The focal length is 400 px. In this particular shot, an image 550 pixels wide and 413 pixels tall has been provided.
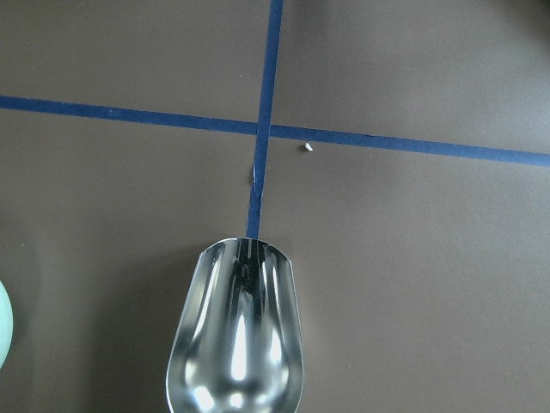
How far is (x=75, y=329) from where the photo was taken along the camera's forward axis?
31.9cm

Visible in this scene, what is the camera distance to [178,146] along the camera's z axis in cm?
32.5

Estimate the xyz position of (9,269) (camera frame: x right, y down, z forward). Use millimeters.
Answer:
(-213, 52, 318)

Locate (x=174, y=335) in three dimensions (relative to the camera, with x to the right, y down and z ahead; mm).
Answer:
(-82, 105, 322)

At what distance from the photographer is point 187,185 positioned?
325mm

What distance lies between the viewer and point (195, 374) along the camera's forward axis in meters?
0.302

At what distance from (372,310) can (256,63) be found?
226 millimetres

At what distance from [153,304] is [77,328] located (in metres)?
0.063

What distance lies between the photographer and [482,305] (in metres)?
0.333

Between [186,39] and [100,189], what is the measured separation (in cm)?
14.2

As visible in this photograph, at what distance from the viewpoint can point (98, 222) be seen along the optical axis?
321mm

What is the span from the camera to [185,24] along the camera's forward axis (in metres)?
0.328

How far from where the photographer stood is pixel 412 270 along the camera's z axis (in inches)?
13.04

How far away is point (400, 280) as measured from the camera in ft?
1.084

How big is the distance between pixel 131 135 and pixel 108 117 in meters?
0.024

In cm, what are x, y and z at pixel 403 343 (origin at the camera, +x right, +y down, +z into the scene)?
(10.6, 11.5, 32.9)

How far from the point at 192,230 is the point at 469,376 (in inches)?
10.27

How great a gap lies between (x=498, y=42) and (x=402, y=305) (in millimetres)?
238
